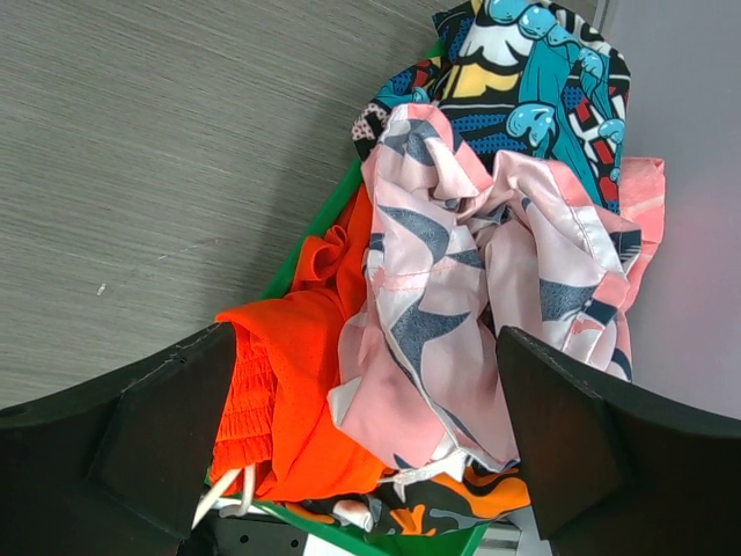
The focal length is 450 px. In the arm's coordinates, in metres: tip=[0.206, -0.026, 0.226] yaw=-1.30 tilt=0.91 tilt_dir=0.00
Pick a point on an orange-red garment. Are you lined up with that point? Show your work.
Orange-red garment: at (279, 428)
Spot straight below the gripper: (299, 305)
Offset right in the picture ≈ -0.013 m
Offset up in the picture ≈ -0.067 m
Picture right, in the arm's axes = (cos(yaw), sin(yaw)) = (cos(-1.30), sin(-1.30)) = (0.267, -0.964)
Picture up, in the arm's axes = (-sin(yaw), cos(yaw)) = (0.964, 0.267)
Move = offset right × picture right + offset up × picture up = -0.013 × (0.267, -0.964) + (-0.067) × (0.964, 0.267) = (-0.068, -0.005) m
Target = tip + move = (0.206, -0.026) + (-0.068, -0.005) = (0.138, -0.031) m
Length of the move = √((-0.068)² + (-0.005)²) = 0.068 m
Lined up (within 0.02 m)? 0.068 ≥ 0.02, so no
